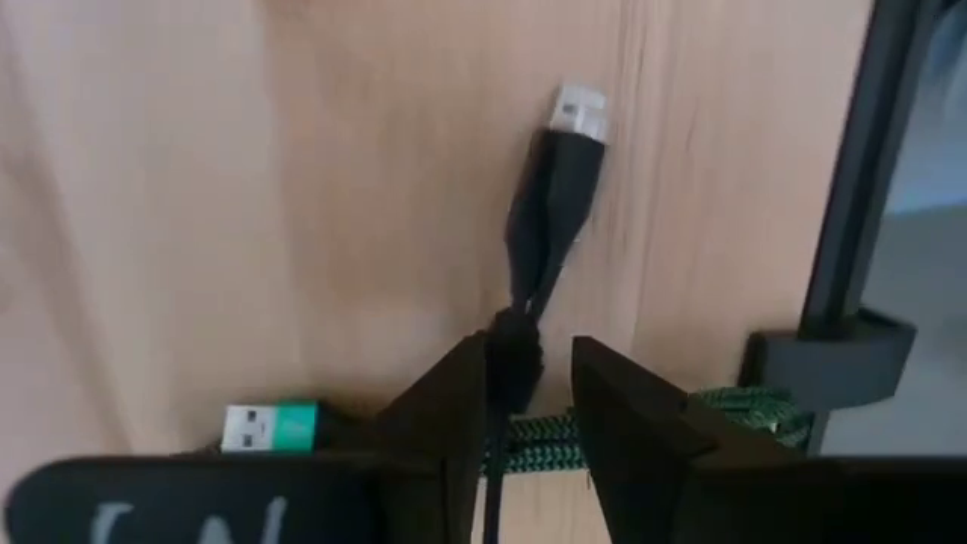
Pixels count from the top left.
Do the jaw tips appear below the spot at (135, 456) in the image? No.
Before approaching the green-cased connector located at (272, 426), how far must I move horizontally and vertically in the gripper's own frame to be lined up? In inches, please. The sideways and vertical offset from the gripper's axis to the green-cased connector located at (272, 426) is 2.6 inches left and 1.0 inches down.
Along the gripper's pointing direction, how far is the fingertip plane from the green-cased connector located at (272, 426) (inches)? Counting only the direction the gripper points, the green-cased connector located at (272, 426) is ahead of the jaw tips by 0.5 inches.
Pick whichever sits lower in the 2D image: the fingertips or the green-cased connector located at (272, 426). The green-cased connector located at (272, 426) is lower in the 2D image.
